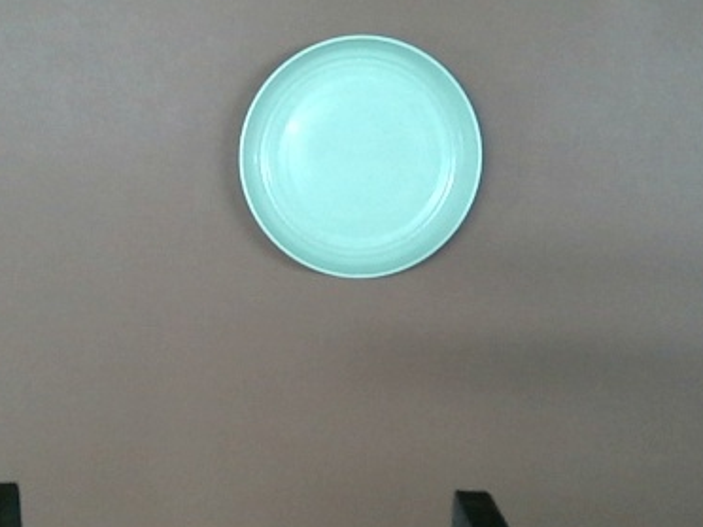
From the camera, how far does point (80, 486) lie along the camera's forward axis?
2.165ft

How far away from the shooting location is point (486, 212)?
649 mm

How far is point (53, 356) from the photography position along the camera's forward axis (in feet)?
2.100

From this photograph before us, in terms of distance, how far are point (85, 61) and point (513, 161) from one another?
377 millimetres

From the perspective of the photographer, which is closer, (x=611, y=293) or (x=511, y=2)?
(x=511, y=2)

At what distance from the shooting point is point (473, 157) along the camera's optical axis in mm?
619

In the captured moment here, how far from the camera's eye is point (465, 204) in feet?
2.039

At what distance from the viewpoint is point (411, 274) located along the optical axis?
652mm

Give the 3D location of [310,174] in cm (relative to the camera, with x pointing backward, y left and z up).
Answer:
(-62.6, 3.6, 7.6)

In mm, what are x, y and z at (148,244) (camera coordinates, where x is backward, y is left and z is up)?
(-632, 179, 17)

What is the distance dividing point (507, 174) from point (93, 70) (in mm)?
367

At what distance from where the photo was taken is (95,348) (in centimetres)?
64.2

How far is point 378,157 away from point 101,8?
26.8cm

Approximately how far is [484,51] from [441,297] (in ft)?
0.701

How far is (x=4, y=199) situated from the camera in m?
0.616

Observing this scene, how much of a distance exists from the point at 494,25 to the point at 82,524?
1.903 feet

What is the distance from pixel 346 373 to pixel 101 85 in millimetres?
331

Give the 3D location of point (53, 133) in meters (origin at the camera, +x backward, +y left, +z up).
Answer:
(-0.611, 0.258, 0.113)

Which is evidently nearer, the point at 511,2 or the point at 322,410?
the point at 511,2

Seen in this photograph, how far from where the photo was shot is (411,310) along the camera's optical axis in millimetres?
657

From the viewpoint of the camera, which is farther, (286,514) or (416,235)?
(286,514)
